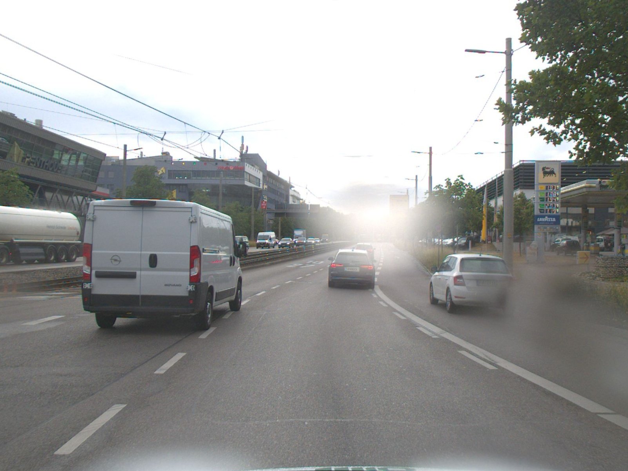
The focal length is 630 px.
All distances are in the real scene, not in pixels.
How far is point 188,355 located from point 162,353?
1.42 feet

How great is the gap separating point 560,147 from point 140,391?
38.4ft

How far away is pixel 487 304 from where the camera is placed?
1476 cm

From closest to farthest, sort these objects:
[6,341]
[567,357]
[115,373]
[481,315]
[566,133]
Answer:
1. [115,373]
2. [567,357]
3. [6,341]
4. [566,133]
5. [481,315]

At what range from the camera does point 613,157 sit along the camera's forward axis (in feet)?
48.3

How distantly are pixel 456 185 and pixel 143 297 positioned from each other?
35.1 m

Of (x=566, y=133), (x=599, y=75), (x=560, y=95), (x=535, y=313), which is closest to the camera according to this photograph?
(x=599, y=75)

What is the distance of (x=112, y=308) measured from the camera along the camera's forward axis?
1021 cm

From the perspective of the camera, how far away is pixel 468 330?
12.8 m

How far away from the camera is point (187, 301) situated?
33.2 feet

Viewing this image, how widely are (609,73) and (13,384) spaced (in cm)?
1131

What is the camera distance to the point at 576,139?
14037 mm

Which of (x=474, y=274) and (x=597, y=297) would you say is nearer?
(x=597, y=297)

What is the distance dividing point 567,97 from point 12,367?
480 inches

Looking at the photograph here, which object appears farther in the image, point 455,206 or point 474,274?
point 455,206

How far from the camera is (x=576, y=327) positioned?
14442mm

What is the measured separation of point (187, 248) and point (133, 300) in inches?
46.7

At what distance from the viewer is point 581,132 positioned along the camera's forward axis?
14.3 m

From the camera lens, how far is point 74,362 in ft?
28.2

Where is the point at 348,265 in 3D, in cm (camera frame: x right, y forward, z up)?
(127, 2312, -106)

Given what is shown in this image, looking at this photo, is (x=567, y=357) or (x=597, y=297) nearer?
(x=567, y=357)

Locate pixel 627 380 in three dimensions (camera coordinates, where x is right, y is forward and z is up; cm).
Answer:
(392, 781, -173)

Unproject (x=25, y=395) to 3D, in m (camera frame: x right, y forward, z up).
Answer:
(-2.96, 6.59, -1.56)
